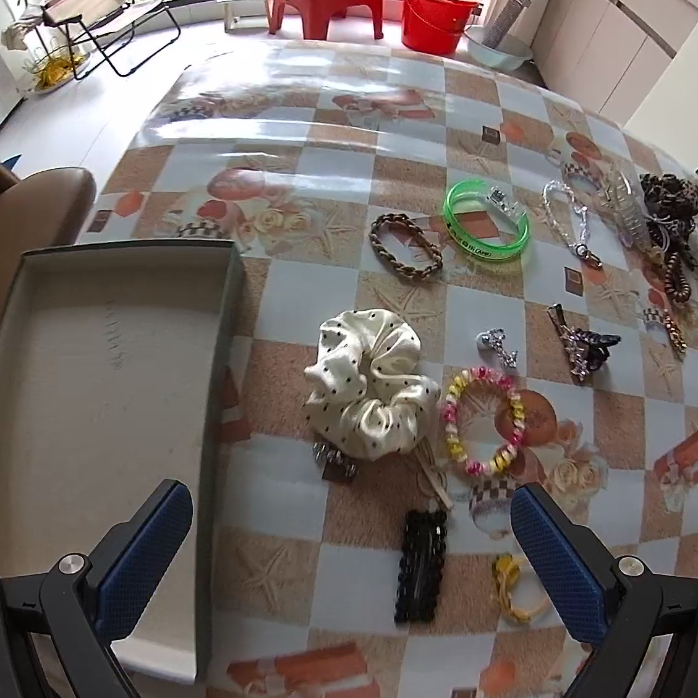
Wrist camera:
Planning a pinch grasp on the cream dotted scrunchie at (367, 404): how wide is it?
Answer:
Around 78 mm.
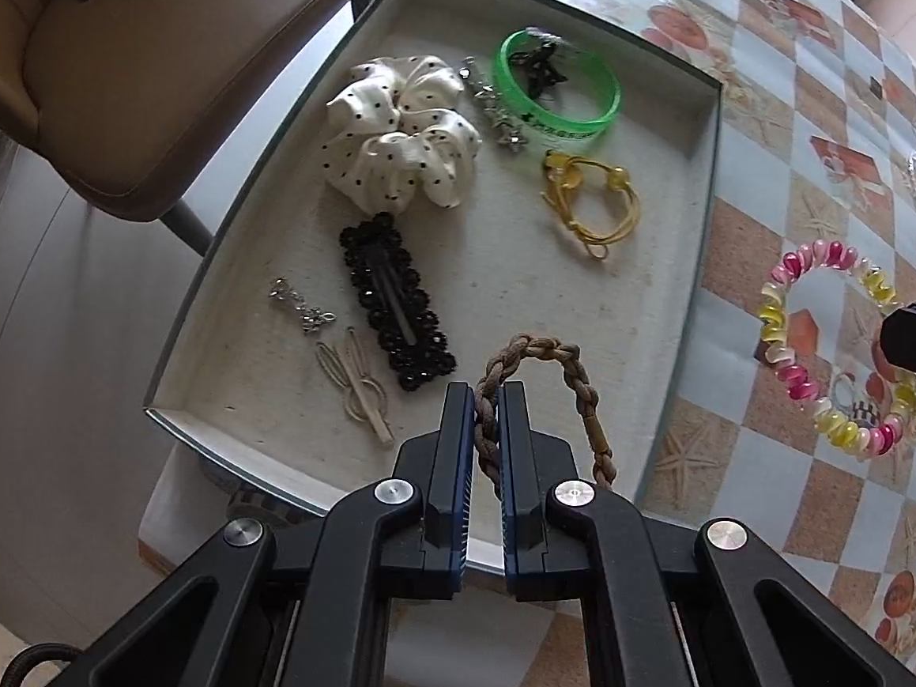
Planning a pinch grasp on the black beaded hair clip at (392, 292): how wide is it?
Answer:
Around 27 mm.
